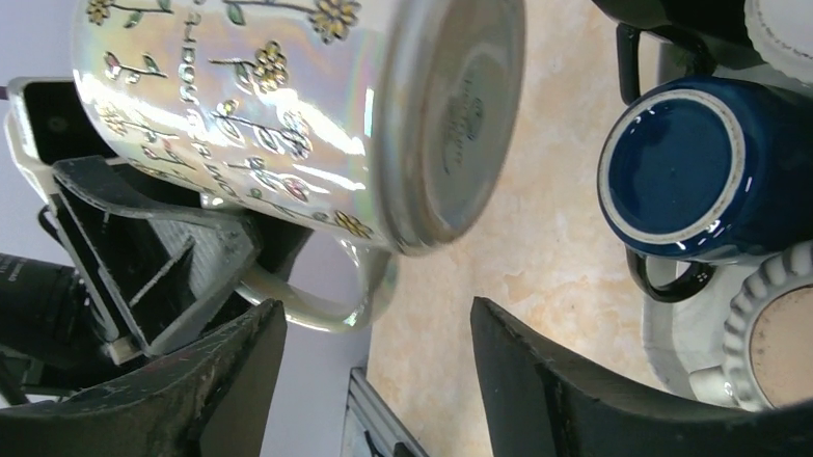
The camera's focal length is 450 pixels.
If a detector's box for the white flowered mug seen at (317,105) landed squarely on the blue mug seen at (714,165), is the box displaced to the left or right of where it belongs?
Options: right | left
Answer: right
To move the blue mug seen at (714,165) off the picture by the shortest route, should it be slid right or left?
Options: left | right
Answer: right
